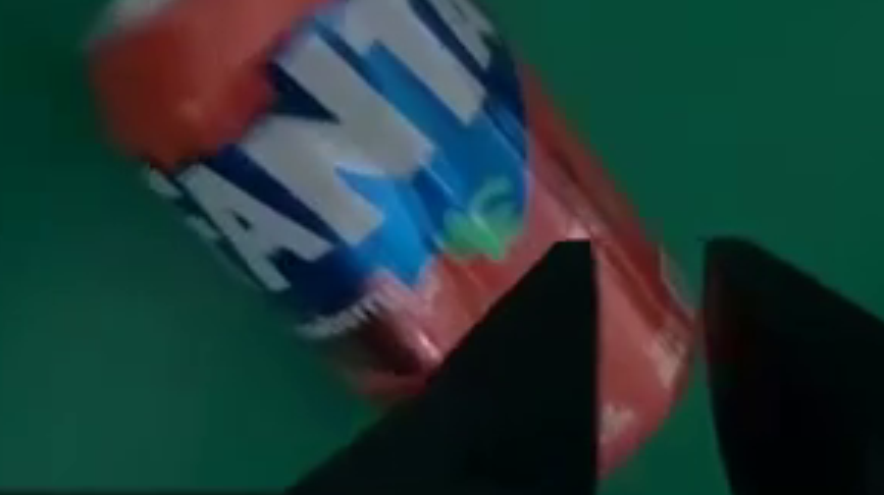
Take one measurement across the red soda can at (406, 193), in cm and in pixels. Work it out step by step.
True size ≈ 5.7 cm
Edges: (275, 299), (539, 86)
Size in pixels = √((539 − 275)² + (299 − 86)²) = 339 px
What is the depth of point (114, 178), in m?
0.20
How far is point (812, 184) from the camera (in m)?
0.28
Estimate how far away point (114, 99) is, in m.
0.15
